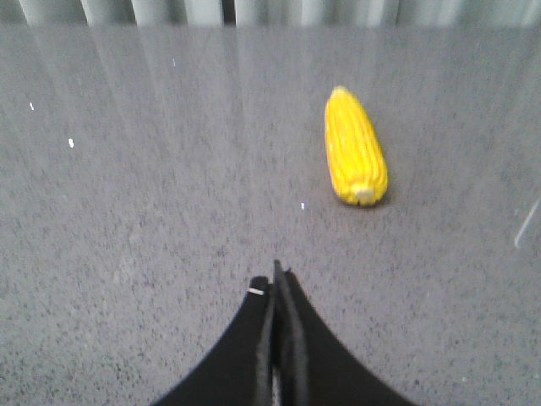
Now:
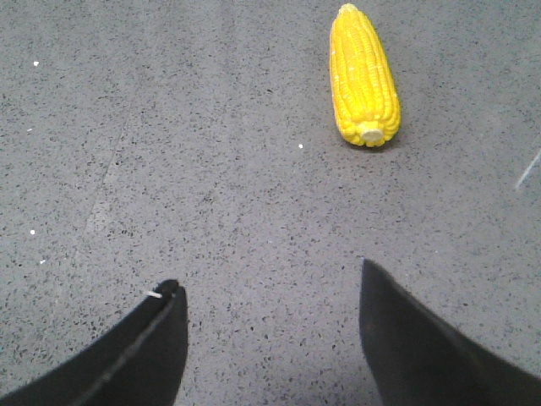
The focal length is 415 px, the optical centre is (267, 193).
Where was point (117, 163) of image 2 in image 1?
[140, 224]
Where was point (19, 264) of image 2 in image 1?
[53, 313]
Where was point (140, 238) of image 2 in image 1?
[160, 288]
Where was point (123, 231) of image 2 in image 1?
[145, 282]
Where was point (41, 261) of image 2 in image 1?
[72, 310]
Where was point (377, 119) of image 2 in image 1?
[367, 182]
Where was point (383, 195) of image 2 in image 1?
[377, 246]
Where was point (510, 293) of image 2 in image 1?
[497, 330]
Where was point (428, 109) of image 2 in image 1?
[413, 172]
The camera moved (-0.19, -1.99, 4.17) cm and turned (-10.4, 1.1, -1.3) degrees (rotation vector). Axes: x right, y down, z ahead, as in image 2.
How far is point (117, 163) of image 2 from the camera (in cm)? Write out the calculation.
Match in image 1: (140, 224)
Lens distortion: small
With the camera's turn undone = (140, 224) rotated by (10.4, -1.1, 1.3) degrees = (131, 145)
Disparity in y = 145 − 163 = -18 px
Pixels from centre = 145 − 193 = -48 px
Depth = (focal length × move down − pixels from centre × move ahead) ÷ disparity = (415 × (-1.99) − (-48) × 4.17) ÷ (-18) = (-825.85 − (-200.16)) ÷ (-18) = -625.69 ÷ (-18) = 34.8 cm
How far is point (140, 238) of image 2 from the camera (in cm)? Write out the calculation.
Match in image 1: (160, 288)
Lens distortion: small
With the camera's turn undone = (160, 288) rotated by (10.4, -1.1, 1.3) degrees = (153, 209)
Disparity in y = 209 − 238 = -29 px
Pixels from centre = 209 − 193 = 16 px
Depth = (focal length × move down − pixels from centre × move ahead) ÷ disparity = (415 × (-1.99) − 16 × 4.17) ÷ (-29) = (-825.85 − 66.72) ÷ (-29) = -892.57 ÷ (-29) = 30.8 cm
